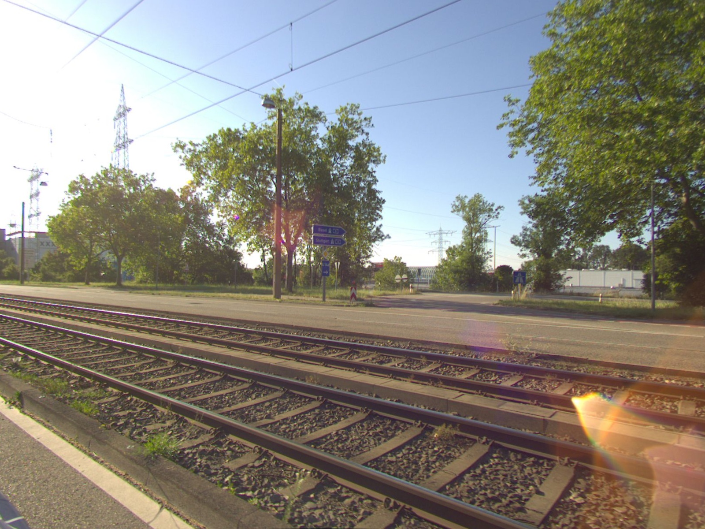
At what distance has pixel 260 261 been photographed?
7012cm

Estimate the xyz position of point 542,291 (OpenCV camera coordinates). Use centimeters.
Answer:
(2556, 350, 6109)

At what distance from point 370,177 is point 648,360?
2871 cm

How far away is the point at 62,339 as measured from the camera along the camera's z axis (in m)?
10.4

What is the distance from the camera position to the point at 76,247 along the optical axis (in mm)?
54006

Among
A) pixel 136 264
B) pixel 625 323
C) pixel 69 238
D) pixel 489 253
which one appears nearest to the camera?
pixel 625 323

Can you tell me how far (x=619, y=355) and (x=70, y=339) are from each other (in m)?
11.9

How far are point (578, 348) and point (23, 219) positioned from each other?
7546cm

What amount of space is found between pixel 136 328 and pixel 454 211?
65145mm

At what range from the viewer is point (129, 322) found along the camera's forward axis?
1421cm

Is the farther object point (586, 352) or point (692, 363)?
point (586, 352)

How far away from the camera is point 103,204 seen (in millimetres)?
47400

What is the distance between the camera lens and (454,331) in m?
12.2

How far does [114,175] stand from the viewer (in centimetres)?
4973

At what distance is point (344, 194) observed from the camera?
28.9 m

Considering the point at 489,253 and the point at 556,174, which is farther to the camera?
the point at 489,253

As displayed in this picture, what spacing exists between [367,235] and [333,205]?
8.16m

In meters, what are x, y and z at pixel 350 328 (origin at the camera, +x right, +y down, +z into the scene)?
(-0.08, 1.73, 12.26)

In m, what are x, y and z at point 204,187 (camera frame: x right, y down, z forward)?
(-12.10, -6.08, 35.19)

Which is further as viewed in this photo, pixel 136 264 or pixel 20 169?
pixel 136 264

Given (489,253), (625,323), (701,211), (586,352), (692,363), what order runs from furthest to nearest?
(489,253) → (701,211) → (625,323) → (586,352) → (692,363)

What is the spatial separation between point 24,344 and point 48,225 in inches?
2053

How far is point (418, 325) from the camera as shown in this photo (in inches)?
550
